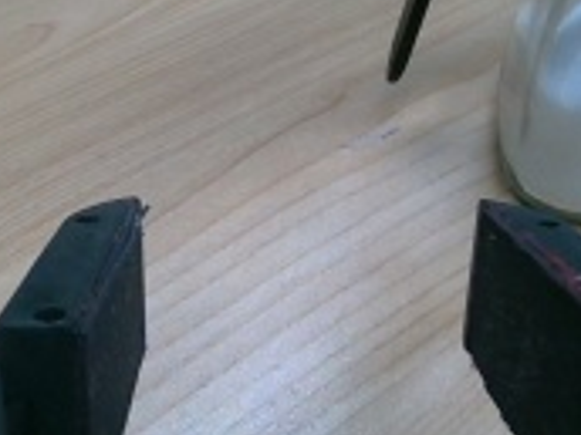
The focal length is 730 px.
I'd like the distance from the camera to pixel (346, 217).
I'd say 18.5 cm.

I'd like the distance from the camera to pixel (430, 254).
I'd say 17.8 cm.

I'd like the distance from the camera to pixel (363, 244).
I'd say 17.9 cm.

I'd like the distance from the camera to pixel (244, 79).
I'd say 22.5 cm.

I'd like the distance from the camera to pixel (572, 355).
I'd say 7.9 cm.

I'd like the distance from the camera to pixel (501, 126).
I'd say 19.5 cm.

